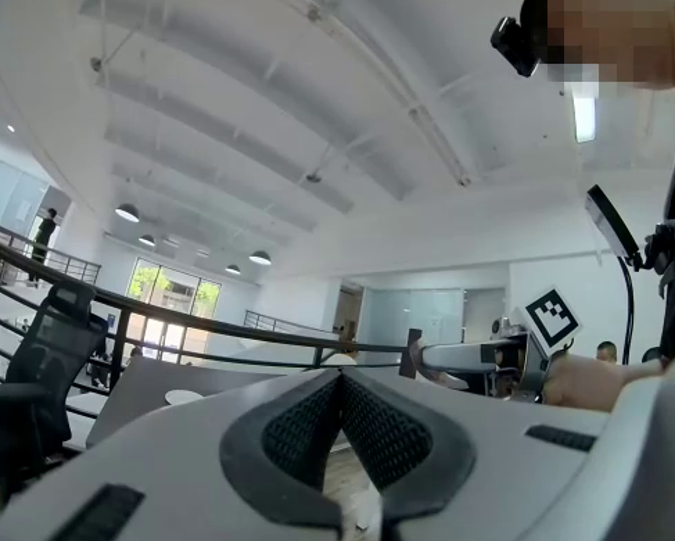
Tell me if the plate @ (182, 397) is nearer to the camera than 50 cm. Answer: No.
